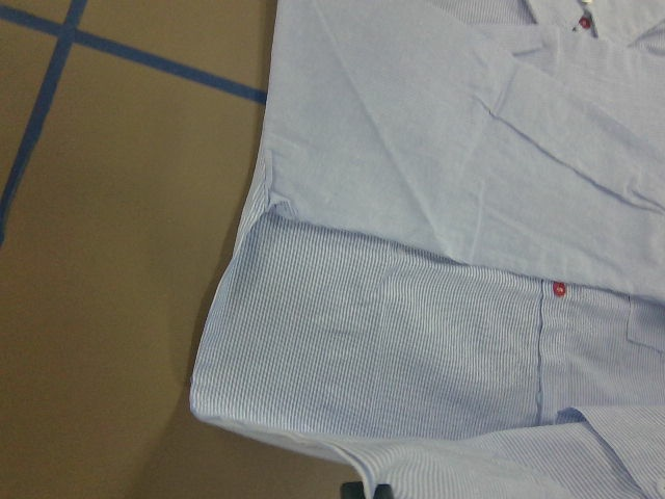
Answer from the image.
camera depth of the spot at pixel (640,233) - 42.4 cm.
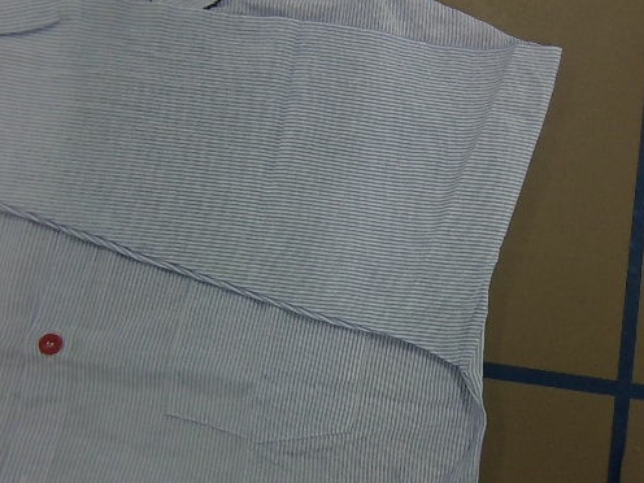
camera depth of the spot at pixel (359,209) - 38.3 cm.
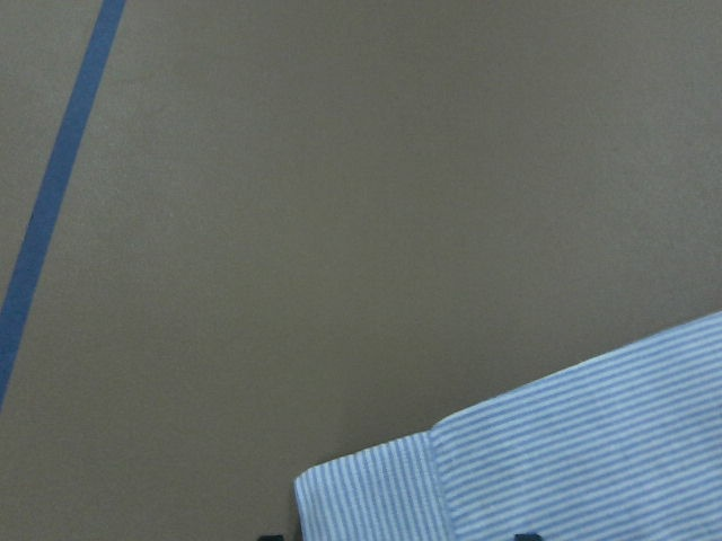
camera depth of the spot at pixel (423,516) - 15.4 cm.
